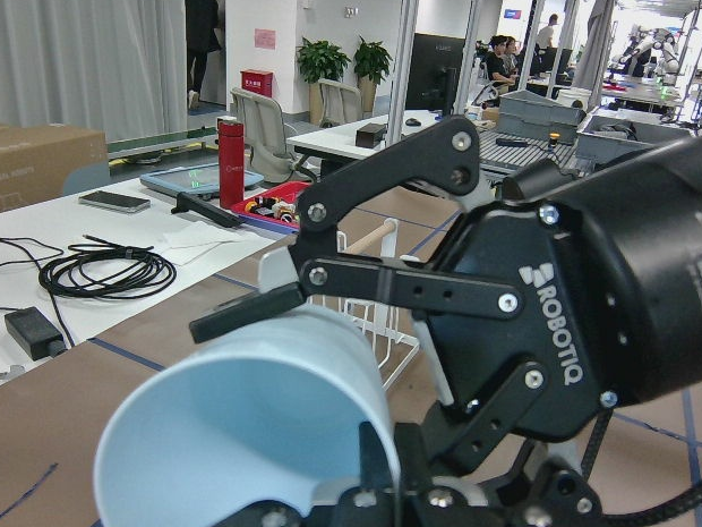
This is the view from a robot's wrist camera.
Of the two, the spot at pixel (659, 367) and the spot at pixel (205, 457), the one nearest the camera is the spot at pixel (659, 367).
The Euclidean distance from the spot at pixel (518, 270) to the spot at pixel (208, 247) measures 106.1 centimeters.
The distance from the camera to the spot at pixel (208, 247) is 115.8 centimeters.
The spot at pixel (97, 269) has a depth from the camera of 101.5 centimeters.
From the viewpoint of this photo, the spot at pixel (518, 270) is 16.3 centimeters away.
